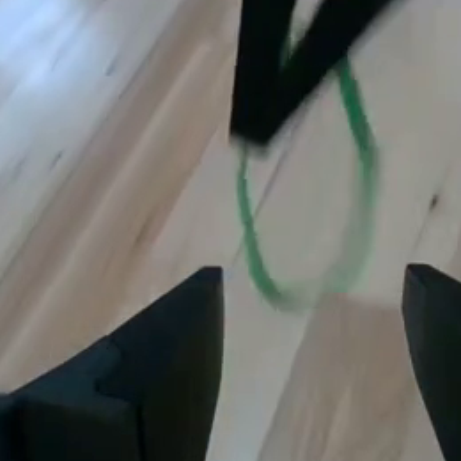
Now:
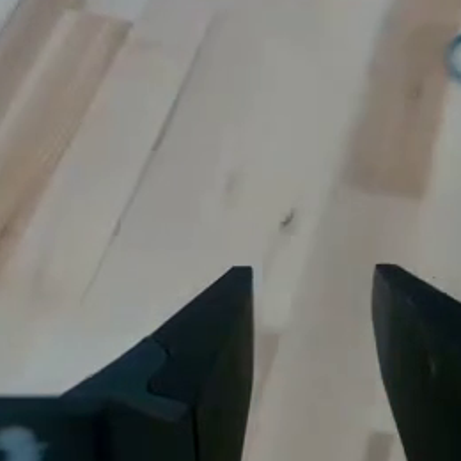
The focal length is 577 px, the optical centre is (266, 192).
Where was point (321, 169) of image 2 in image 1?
out of view
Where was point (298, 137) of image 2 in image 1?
[439, 123]
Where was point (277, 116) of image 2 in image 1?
[414, 106]
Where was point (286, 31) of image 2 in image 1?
[416, 30]
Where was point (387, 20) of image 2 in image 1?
out of view
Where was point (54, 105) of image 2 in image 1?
[189, 119]
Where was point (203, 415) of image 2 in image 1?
on the gripper
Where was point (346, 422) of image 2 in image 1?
out of view
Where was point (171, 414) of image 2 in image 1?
on the gripper
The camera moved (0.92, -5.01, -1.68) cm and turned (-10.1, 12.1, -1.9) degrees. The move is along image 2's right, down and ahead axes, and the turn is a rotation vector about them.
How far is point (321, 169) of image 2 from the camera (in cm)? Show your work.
Match in image 1: out of view, so can't triangulate
Estimated depth ≈ 27.2 cm
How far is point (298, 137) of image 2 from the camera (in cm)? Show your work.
Match in image 1: (439, 123)
Lens distortion: small
Corrected for the turn = (439, 123) rotated by (10.1, -12.1, 1.9) degrees = (320, 25)
Parallax in y = 25 - 137 = -112 px
Pixels from centre = 25 - 192 = -167 px
Depth = (focal length · move down - pixels from centre · move ahead) / parallax = (577 · (-5.01) - (-167) · (-1.68)) / (-112) = (-2890.77 - 280.56) / (-112) = -3171.33 / (-112) = 28.3 cm
